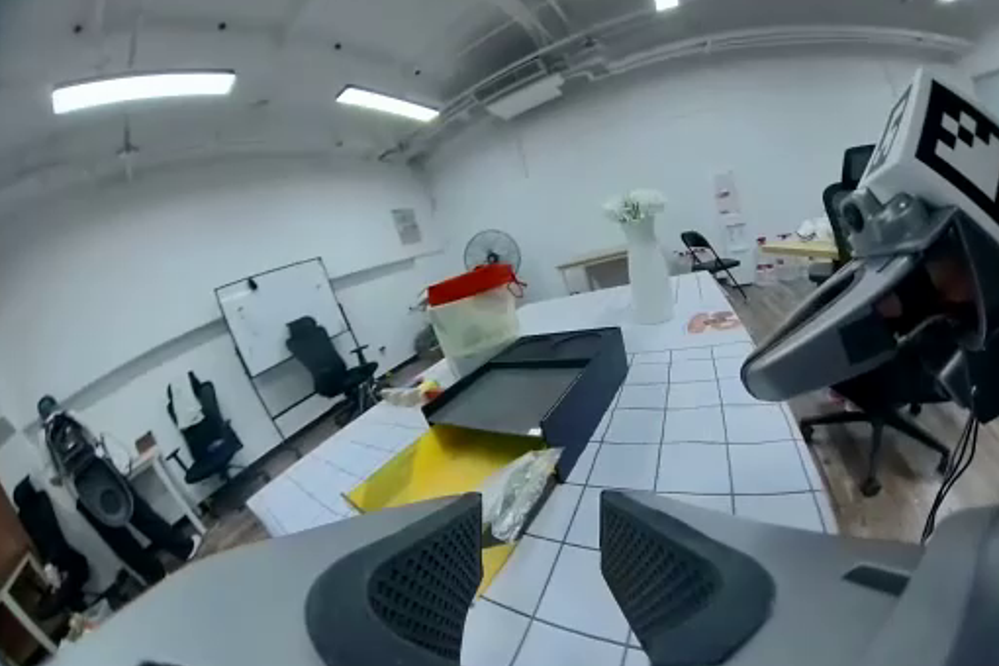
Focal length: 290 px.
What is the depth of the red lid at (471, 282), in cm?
56.0
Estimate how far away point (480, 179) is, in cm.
407.3
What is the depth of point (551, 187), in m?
3.717
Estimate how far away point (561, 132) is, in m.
3.384
